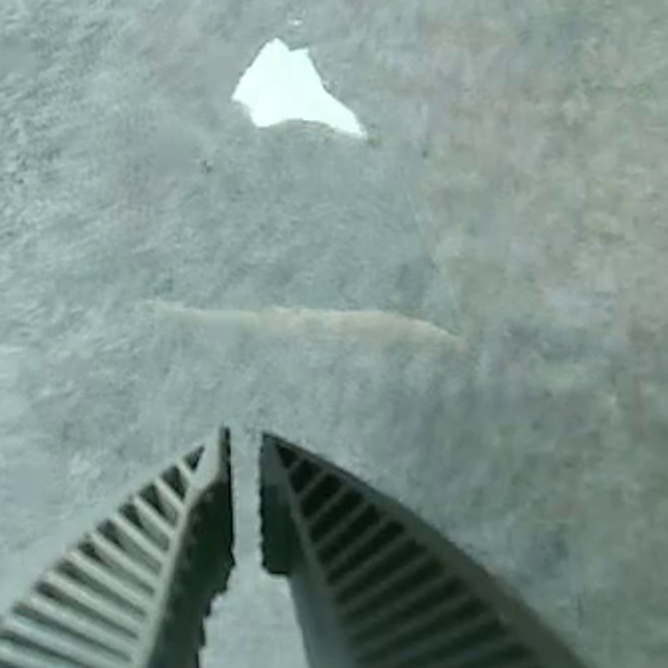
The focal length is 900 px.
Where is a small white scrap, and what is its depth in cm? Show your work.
Pixel: (297, 91)
Edge pixels: (266, 127), (325, 84)
Apparent span = √((325 - 266)² + (127 - 84)²) = 73 px
Real span ≈ 1.5 cm
Depth = focal length · real span / apparent span = 900 · 1.5 / 73 = 18.5 cm
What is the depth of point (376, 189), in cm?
18.2
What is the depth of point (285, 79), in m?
0.195
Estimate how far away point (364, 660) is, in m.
0.087
